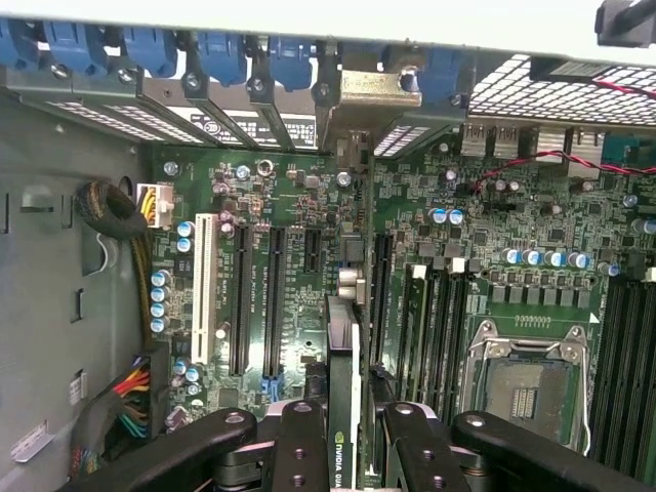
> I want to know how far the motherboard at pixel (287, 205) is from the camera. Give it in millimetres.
Close to 236 millimetres.
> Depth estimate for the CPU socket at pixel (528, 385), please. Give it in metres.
Roughly 0.246 metres from the viewpoint.
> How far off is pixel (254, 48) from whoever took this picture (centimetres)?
The depth is 11.9 centimetres.
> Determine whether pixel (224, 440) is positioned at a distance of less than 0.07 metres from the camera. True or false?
false
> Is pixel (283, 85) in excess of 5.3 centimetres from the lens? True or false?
true
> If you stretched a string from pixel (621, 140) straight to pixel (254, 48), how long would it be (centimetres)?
21.5 centimetres or so.
